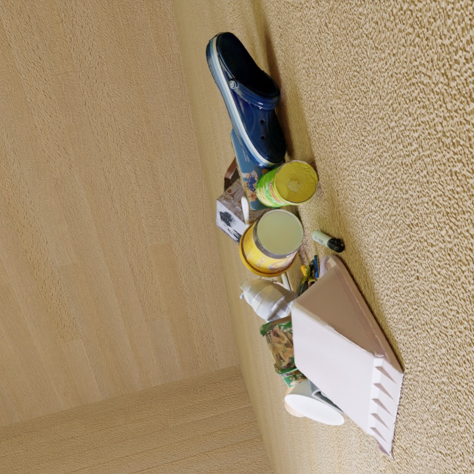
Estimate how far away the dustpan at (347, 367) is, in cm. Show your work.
Edges: (302, 293), (391, 452)
True span across the view ≈ 27.8 cm
Span in pixels = √((391 - 302)² + (452 - 293)²) = 182 px
Focal length ≈ 600 px
Depth = focal length × true span / span in pixels = 600 × 27.8 / 182 = 91.6 cm
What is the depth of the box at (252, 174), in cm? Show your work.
Edges: (232, 129), (256, 210)
True span across the view ≈ 16.6 cm
Span in pixels = √((256 - 232)² + (210 - 129)²) = 84 px
Depth = focal length × true span / span in pixels = 600 × 16.6 / 84 = 118.6 cm
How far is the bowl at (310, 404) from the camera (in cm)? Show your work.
Edges: (297, 383), (341, 425)
True span across the view ≈ 11.5 cm
Span in pixels = √((341 - 297)² + (425 - 383)²) = 61 px
Depth = focal length × true span / span in pixels = 600 × 11.5 / 61 = 113.1 cm
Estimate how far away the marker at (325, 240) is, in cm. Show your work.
Edges: (311, 232), (345, 249)
True span across the view ≈ 5.9 cm
Span in pixels = √((345 - 311)² + (249 - 232)²) = 38 px
Depth = focal length × true span / span in pixels = 600 × 5.9 / 38 = 93.2 cm
